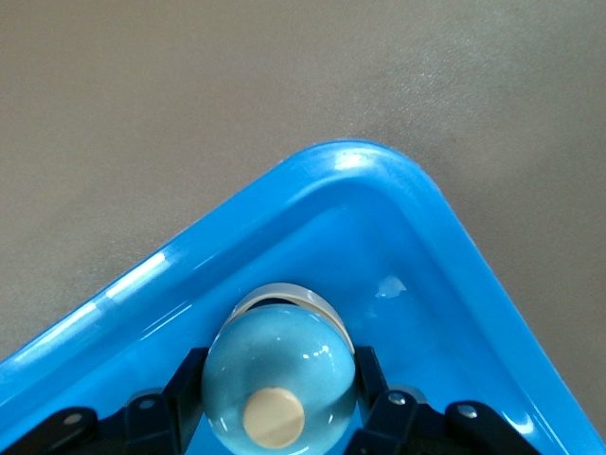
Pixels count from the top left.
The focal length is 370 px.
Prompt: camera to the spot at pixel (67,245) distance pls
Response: 163 millimetres

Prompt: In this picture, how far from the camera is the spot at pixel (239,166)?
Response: 158 millimetres

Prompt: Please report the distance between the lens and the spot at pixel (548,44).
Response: 151 millimetres

